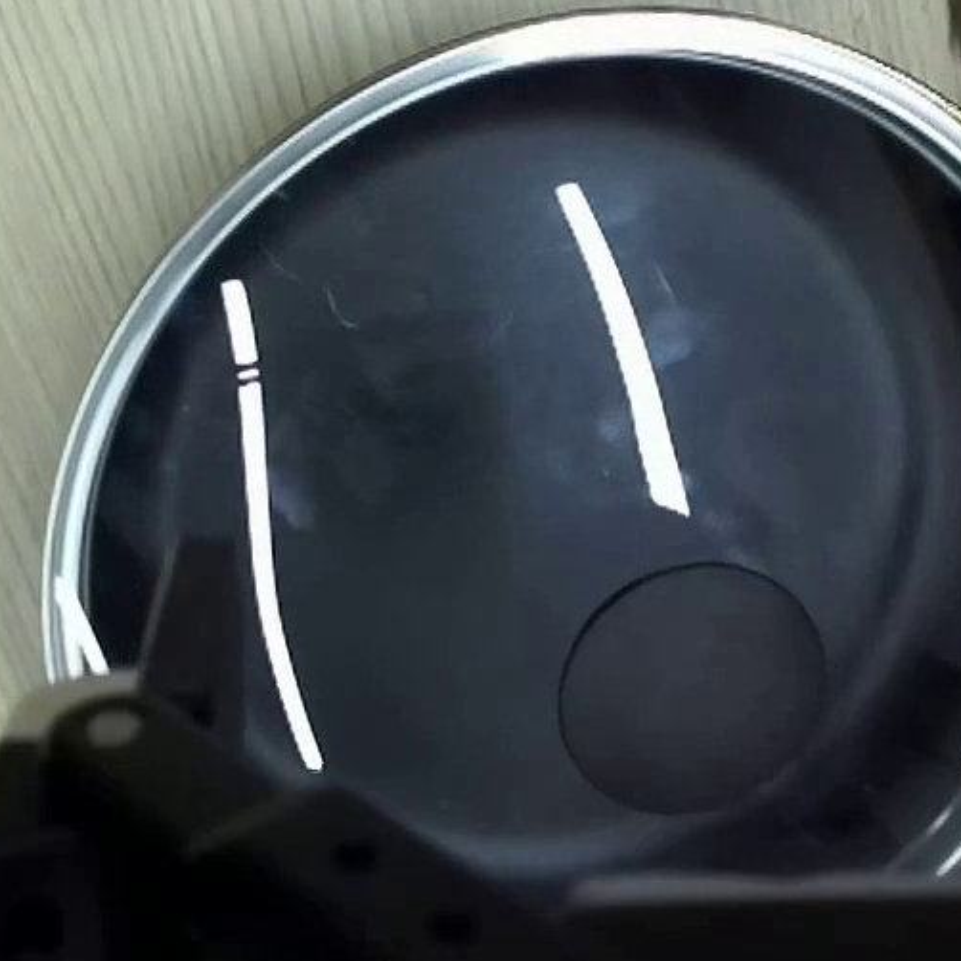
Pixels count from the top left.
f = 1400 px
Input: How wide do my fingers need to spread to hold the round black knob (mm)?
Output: 58 millimeters
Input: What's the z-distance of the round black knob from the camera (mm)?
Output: 293 millimeters
